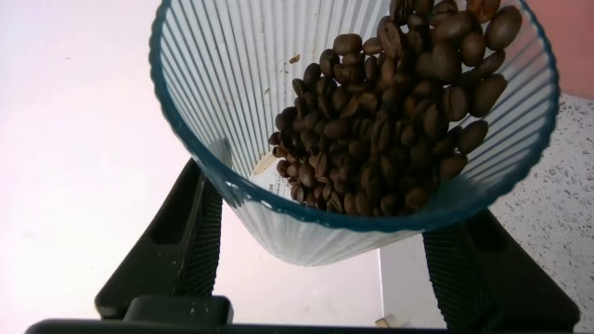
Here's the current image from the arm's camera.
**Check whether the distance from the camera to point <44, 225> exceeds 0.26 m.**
Yes.

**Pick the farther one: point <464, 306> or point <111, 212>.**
point <111, 212>

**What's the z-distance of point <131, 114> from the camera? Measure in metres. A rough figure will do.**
About 0.40 m.

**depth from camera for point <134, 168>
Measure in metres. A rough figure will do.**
0.44 m.

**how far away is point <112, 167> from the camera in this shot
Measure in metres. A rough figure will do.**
About 0.43 m from the camera.

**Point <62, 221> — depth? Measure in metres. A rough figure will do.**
Point <62, 221> sits about 0.46 m away.

